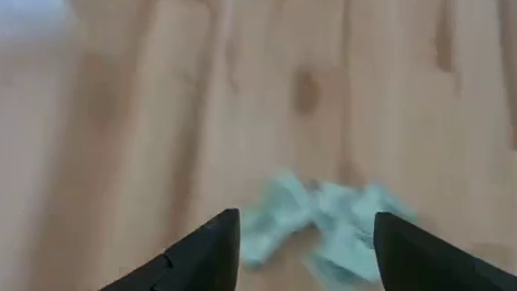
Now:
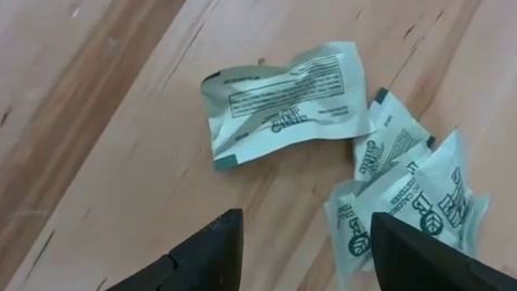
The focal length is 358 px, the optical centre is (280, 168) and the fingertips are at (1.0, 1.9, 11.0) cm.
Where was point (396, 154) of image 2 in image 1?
[342, 213]
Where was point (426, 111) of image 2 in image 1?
[349, 178]
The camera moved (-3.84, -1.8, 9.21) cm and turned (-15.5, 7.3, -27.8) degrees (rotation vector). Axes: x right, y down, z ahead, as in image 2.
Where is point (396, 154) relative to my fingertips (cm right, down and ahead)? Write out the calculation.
Same point in image 1: (342, 213)
Lens distortion: small
Corrected for the turn = (342, 213) rotated by (15.5, -7.3, 27.8) degrees = (292, 132)
Parallax in x = 292 − 396 = -104 px
Pixels from centre = 292 − 280 = 12 px
Depth = (focal length × move right − pixels from centre × move ahead) ÷ parallax = (358 × (-3.84) − 12 × 9.21) ÷ (-104) = (-1374.72 − 110.52) ÷ (-104) = -1485.24 ÷ (-104) = 14.3 cm
Right of the camera = (x − centre x) × depth ÷ focal length = (396 − 280) × 14.3 ÷ 358 = 4.6 cm
Down from the camera = (y − centre y) × depth ÷ focal length = (154 − 168) × 14.3 ÷ 358 = -0.6 cm
From the fingertips = (right, down, depth) − fingertips = (4.6, -0.6, 14.3) − (1.0, 1.9, 11.0) = (3.6, -2.5, 3.3) cm
Between the fingers? no
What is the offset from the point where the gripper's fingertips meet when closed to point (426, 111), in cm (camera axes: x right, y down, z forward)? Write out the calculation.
Same point in image 1: (349, 178)
Lens distortion: small
Corrected for the turn = (349, 178) rotated by (15.5, -7.3, 27.8) degrees = (316, 104)
Parallax in x = 316 − 426 = -110 px
Pixels from centre = 316 − 280 = 36 px
Depth = (focal length × move right − pixels from centre × move ahead) ÷ parallax = (358 × (-3.84) − 36 × 9.21) ÷ (-110) = (-1374.72 − 331.56) ÷ (-110) = -1706.28 ÷ (-110) = 15.5 cm
Right of the camera = (x − centre x) × depth ÷ focal length = (426 − 280) × 15.5 ÷ 358 = 6.3 cm
Down from the camera = (y − centre y) × depth ÷ focal length = (111 − 168) × 15.5 ÷ 358 = -2.5 cm
From the fingertips = (right, down, depth) − fingertips = (6.3, -2.5, 15.5) − (1.0, 1.9, 11.0) = (5.3, -4.4, 4.5) cm
Between the fingers? no
